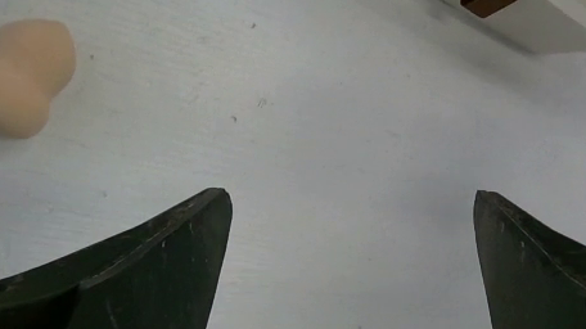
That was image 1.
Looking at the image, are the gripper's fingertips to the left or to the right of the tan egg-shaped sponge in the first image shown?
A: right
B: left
A
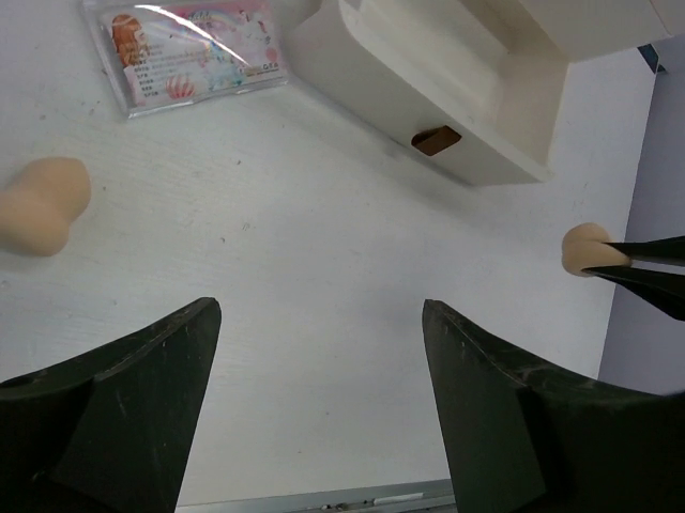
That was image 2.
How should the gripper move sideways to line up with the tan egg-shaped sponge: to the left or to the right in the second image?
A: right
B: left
B
